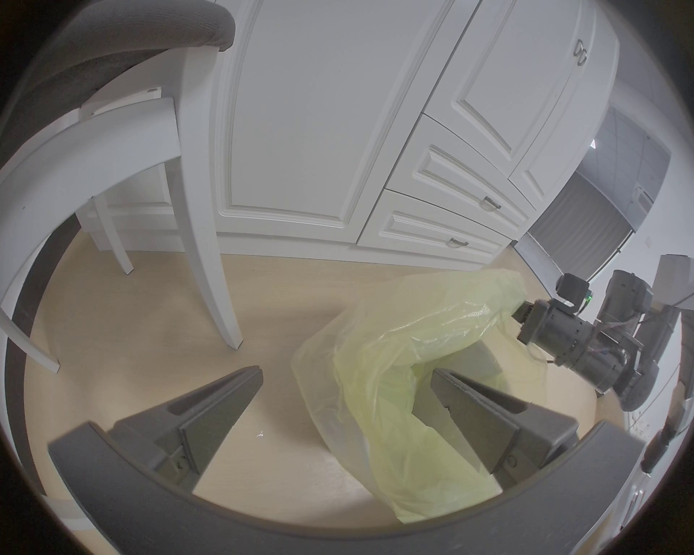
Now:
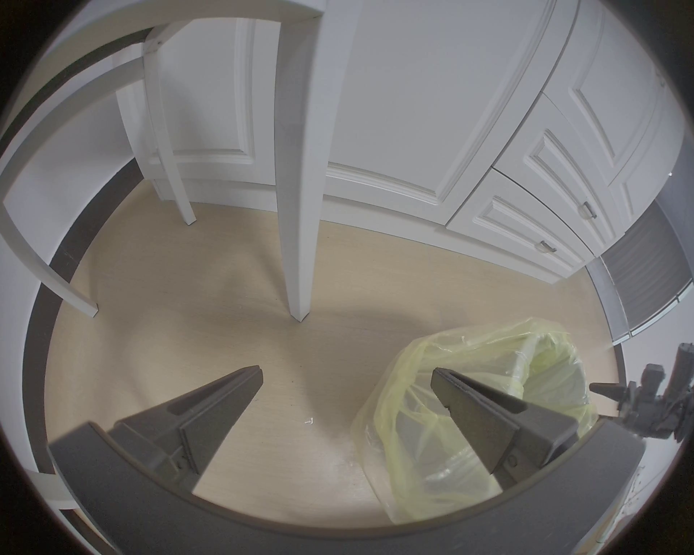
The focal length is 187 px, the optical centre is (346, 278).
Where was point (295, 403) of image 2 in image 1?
[245, 420]
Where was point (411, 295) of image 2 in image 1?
[333, 308]
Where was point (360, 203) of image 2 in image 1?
[276, 236]
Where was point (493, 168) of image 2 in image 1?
[386, 188]
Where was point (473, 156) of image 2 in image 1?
[365, 182]
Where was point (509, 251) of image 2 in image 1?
[422, 253]
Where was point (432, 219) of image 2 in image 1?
[342, 240]
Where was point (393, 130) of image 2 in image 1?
[291, 173]
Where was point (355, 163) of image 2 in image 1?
[264, 203]
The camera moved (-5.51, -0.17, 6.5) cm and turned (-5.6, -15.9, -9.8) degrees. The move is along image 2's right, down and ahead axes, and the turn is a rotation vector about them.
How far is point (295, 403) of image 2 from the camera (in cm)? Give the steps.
In image 1: (245, 420)
Lens distortion: too large to triangulate
Depth ≈ 25.1 cm
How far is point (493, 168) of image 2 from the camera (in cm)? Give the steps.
In image 1: (386, 188)
Lens distortion: too large to triangulate
Depth ≈ 27.5 cm
